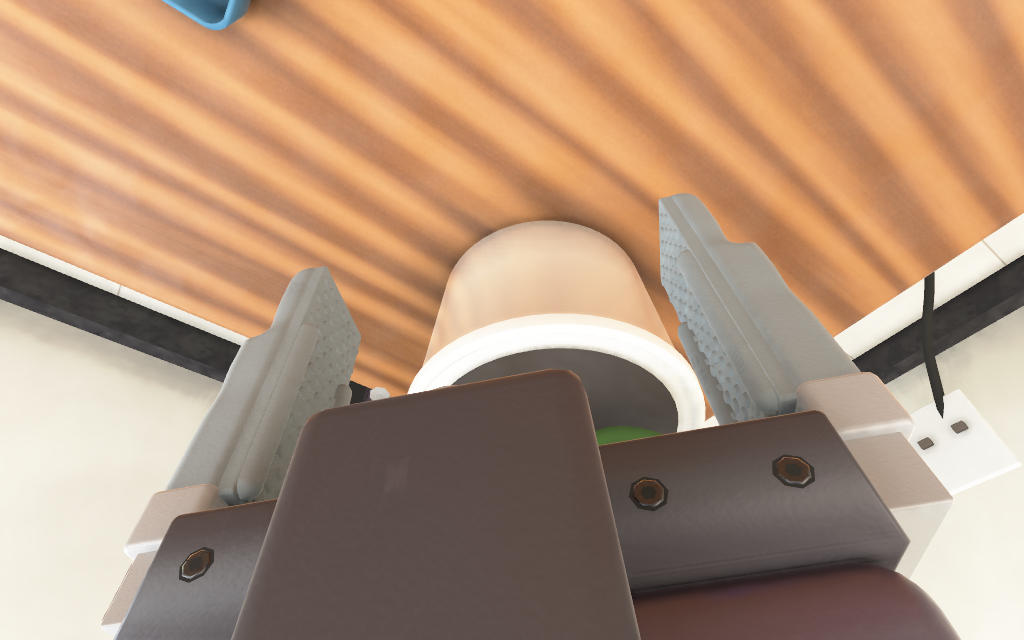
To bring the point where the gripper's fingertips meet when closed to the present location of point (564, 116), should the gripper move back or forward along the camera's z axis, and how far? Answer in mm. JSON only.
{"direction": "forward", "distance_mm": 149}

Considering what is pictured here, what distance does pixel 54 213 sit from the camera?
346mm

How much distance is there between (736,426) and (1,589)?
1401 mm

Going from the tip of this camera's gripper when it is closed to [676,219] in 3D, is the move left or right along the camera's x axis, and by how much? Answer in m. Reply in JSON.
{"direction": "right", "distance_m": 0.046}

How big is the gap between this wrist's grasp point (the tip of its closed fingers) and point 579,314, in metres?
0.109

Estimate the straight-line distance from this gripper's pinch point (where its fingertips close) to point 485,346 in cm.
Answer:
10.8

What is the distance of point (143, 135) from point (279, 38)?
0.108 metres

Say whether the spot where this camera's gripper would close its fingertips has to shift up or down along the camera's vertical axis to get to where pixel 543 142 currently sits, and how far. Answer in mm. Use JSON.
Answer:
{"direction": "up", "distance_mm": 92}

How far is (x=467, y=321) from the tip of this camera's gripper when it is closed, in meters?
0.131

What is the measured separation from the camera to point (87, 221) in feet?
1.149

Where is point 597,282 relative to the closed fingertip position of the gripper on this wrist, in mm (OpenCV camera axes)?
(52, -7, 138)

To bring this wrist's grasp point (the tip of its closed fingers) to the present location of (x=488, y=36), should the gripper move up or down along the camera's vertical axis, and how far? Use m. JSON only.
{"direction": "up", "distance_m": 0.134}

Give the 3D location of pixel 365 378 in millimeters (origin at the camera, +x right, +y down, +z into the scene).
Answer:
(-125, 50, 454)

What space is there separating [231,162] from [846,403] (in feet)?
1.136

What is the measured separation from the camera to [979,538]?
1.200 meters

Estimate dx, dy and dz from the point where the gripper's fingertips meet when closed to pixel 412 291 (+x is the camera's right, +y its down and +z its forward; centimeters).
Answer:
(-6.9, -0.7, 23.4)

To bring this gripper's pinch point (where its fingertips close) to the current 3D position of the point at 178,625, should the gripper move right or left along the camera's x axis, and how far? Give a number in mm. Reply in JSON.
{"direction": "left", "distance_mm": 37}

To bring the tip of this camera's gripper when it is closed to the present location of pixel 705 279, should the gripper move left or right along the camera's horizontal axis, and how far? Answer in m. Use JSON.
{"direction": "right", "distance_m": 0.046}

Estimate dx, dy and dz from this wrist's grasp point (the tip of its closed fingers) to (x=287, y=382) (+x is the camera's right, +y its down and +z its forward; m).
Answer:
(-0.045, 0.028, -0.042)

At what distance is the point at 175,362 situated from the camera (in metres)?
1.355
